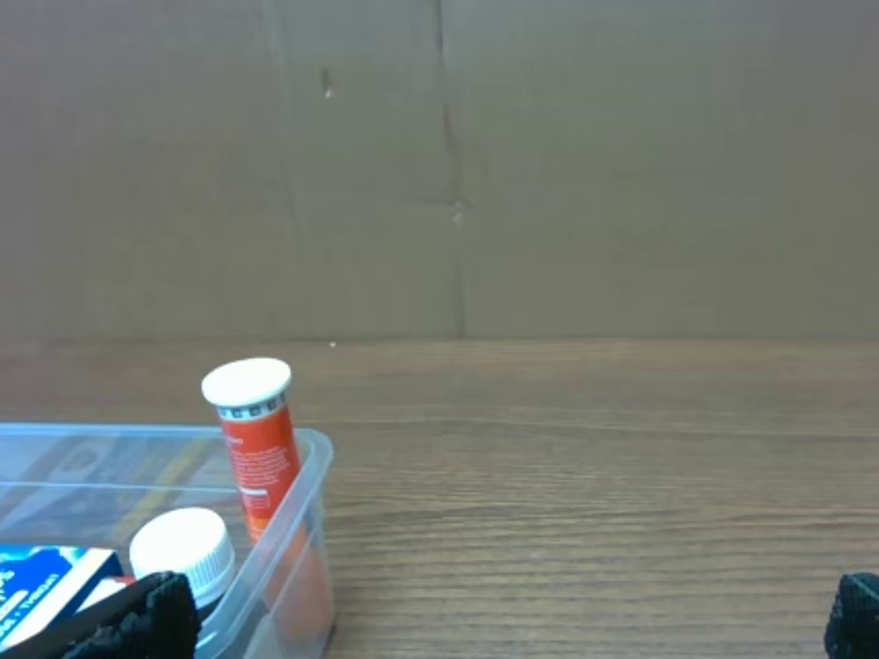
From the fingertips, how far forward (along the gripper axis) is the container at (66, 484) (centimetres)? 21 centimetres.
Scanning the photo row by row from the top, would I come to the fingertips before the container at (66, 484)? No.
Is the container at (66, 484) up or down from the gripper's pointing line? Down.
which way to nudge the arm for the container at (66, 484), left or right Left.
